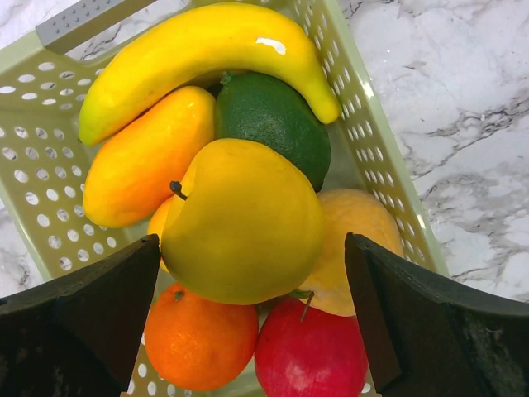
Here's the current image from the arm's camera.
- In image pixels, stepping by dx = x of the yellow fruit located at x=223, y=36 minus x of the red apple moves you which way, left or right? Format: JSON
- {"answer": "left"}
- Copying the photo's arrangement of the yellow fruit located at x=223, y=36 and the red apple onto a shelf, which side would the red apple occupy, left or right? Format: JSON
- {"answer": "right"}
